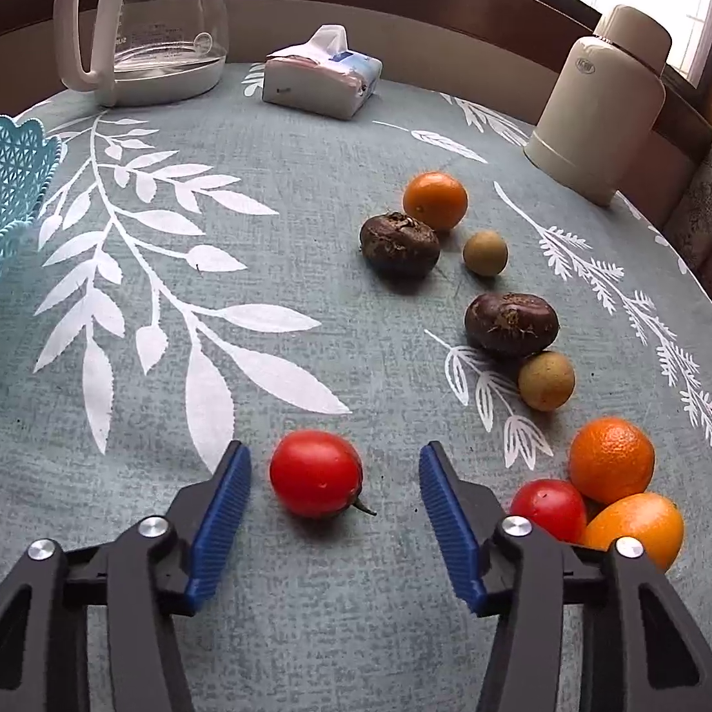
In a mirrored copy of this image, which would be further right, the cream thermos or the red tomato at pixel column 315, row 473? the red tomato
When the tissue pack is pulled away from the cream thermos, which side of the tissue pack goes last, right or left? right
A horizontal line sweeps up the photo from the bottom edge. Which of the red tomato at pixel column 315, row 473 or the tissue pack does it touch first? the red tomato
